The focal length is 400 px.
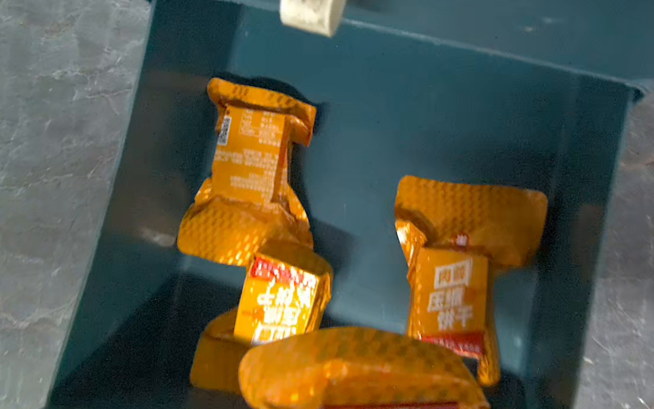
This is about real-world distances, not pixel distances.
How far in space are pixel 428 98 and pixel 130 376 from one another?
0.190 meters

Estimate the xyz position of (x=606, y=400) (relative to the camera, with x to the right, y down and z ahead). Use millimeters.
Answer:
(130, 85, 167)

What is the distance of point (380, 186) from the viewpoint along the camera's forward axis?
20.4cm

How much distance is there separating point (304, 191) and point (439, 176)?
71 millimetres

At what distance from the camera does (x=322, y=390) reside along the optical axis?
7.3cm

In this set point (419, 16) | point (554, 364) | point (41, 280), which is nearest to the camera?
point (419, 16)

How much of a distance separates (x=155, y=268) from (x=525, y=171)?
18.7cm

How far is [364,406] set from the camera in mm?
69

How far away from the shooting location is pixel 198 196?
217mm

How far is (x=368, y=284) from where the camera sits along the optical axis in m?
0.201

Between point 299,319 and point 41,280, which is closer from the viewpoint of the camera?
point 299,319

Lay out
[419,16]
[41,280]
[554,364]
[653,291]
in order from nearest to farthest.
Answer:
1. [419,16]
2. [554,364]
3. [653,291]
4. [41,280]

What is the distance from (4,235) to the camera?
0.849 ft

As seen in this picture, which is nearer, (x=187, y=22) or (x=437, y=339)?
(x=437, y=339)

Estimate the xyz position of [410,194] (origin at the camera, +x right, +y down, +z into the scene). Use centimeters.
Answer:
(4.2, -0.5, 19.4)

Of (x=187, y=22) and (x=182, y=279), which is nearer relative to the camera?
(x=187, y=22)

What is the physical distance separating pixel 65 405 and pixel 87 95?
0.160 meters

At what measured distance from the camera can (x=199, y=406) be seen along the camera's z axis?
186 mm

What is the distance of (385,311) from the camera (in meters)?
0.198

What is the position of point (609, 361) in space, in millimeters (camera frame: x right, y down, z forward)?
(133, 69, 168)

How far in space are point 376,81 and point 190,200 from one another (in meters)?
0.115

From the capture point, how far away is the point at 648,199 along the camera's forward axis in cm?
17.1
